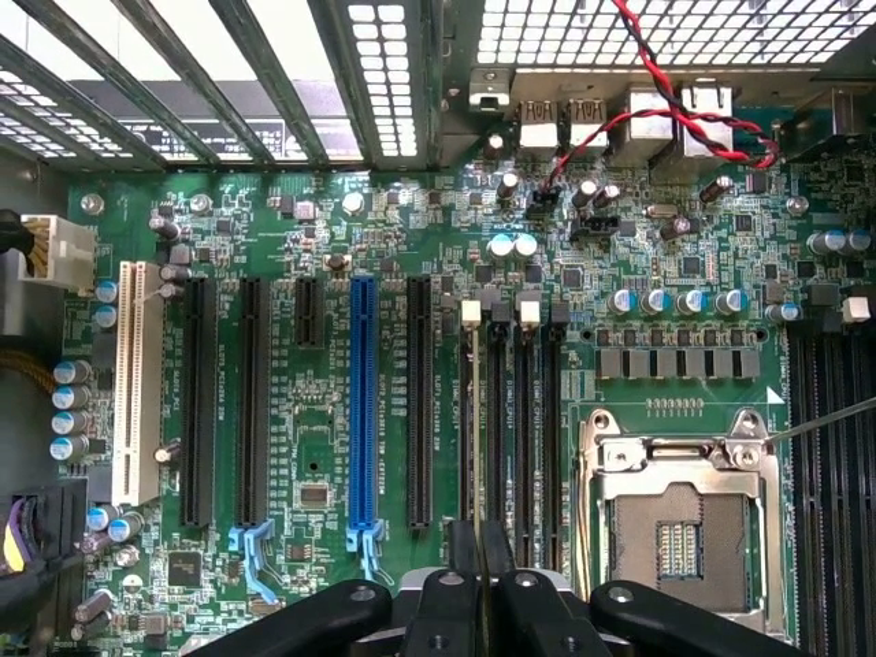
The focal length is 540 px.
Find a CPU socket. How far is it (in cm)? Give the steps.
Pixel: (678, 529)
Opposite edges: (582, 523), (780, 522)
Span in the image = √((780 - 582)² + (523 - 522)²) = 198 px
Actual span ≈ 7.4 cm
Distance from the camera = focal length × actual span / span in the image = 540 × 7.4 / 198 = 20.2 cm
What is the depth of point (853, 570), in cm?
19.7
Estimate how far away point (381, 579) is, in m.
0.20
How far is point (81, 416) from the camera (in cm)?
19.8
